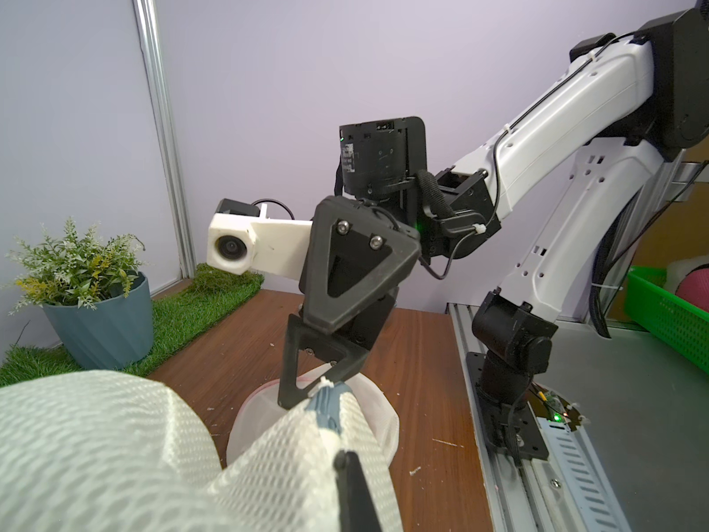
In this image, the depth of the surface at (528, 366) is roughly 38 centimetres.
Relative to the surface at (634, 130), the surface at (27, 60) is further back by 11 centimetres.
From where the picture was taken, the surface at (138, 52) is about 61 centimetres away.
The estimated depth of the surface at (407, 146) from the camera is 26 centimetres.
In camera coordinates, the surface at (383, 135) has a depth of 24 centimetres.
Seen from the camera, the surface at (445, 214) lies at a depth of 27 centimetres.
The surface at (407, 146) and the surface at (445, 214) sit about 6 centimetres from each other.
